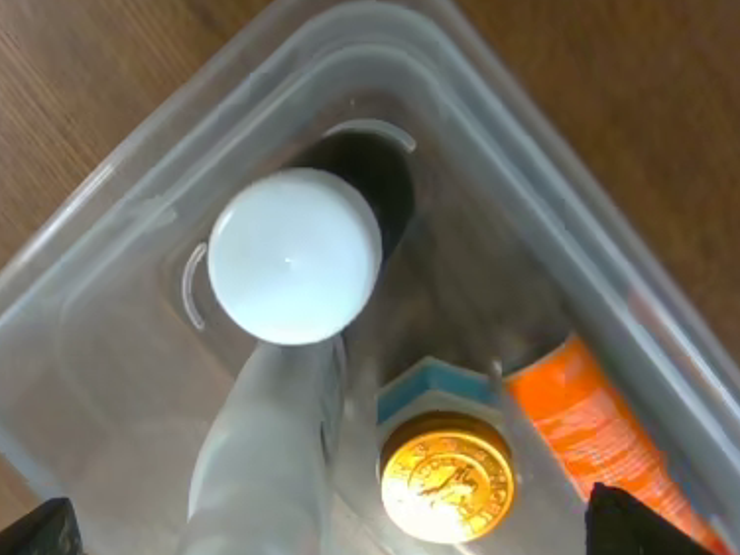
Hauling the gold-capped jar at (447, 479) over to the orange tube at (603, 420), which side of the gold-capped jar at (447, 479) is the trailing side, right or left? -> left
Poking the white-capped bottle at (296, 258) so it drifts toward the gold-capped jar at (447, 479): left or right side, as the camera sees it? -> left
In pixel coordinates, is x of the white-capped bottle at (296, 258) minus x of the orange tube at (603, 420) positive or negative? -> negative
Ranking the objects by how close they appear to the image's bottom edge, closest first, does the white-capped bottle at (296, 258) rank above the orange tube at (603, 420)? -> no
